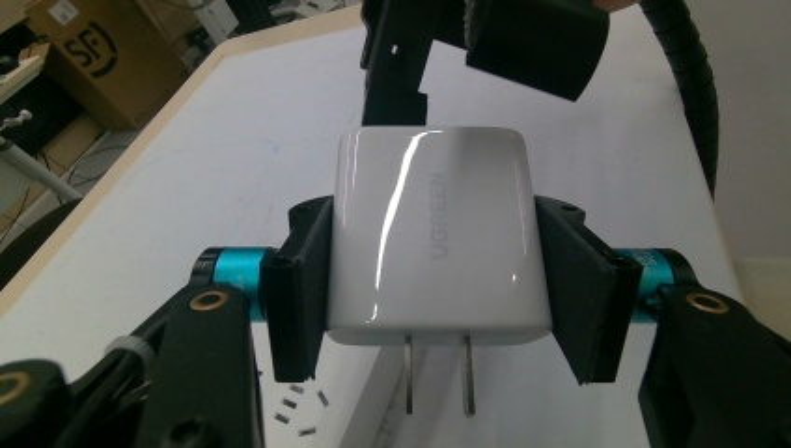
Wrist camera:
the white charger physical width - 1.6in
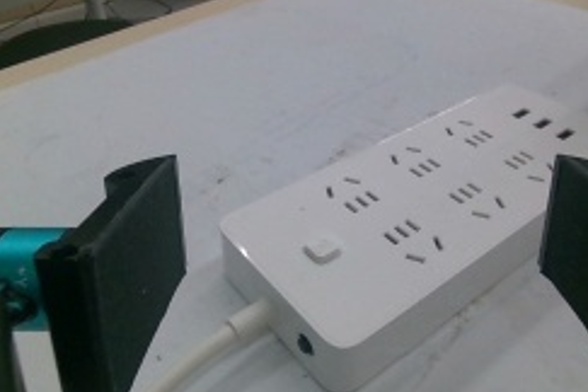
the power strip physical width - 3.5in
